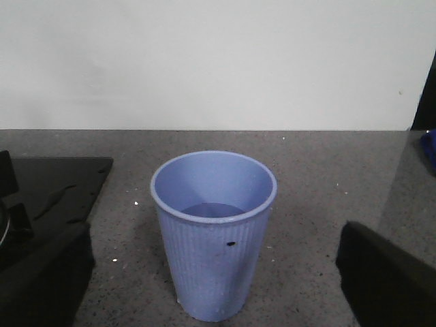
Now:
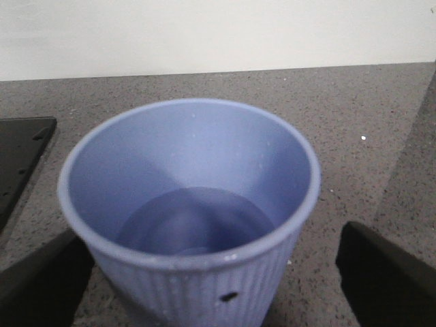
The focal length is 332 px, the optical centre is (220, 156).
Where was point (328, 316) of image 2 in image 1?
[294, 292]
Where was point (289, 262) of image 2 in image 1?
[273, 260]
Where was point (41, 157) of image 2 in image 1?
[103, 184]
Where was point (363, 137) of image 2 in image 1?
[337, 184]
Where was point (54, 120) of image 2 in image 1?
[111, 159]
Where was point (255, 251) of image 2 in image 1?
[242, 214]
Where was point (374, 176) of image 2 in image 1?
[341, 211]
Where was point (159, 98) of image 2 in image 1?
[186, 147]
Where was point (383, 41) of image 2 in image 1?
[363, 113]
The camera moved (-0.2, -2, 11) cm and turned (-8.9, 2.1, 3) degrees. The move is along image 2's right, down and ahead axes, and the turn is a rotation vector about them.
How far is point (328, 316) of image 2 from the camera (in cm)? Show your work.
In image 1: (294, 292)
Lens distortion: small
Corrected for the turn = (294, 292) rotated by (8.9, -2.1, -3) degrees = (283, 231)
Parallax in y = 231 - 316 = -85 px
Pixels from centre = 231 - 156 = 75 px
Depth = (focal length * move down - pixels from centre * move ahead) / parallax = (332 * (-2) - 75 * 11) / (-85) = (-664 - 825) / (-85) = -1489 / (-85) = 17.5 cm
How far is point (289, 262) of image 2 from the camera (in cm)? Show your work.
In image 1: (273, 260)
Lens distortion: small
Corrected for the turn = (273, 260) rotated by (8.9, -2.1, -3) degrees = (263, 203)
Parallax in y = 203 - 262 = -59 px
Pixels from centre = 203 - 156 = 47 px
Depth = (focal length * move down - pixels from centre * move ahead) / parallax = (332 * (-2) - 47 * 11) / (-59) = (-664 - 517) / (-59) = -1181 / (-59) = 20.0 cm
